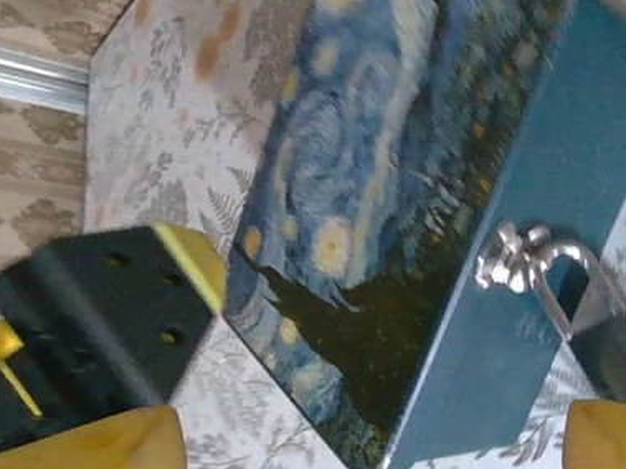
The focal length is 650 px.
With the camera's leftward direction counted as positive, is the sideways correction the gripper needs to line up with the silver hasp @ 519,258 positive or negative?
Negative
If the silver hasp @ 519,258 slid into the padlock @ 623,355, which way would the padlock @ 623,355 get knocked from the camera's view, right or left?
Right
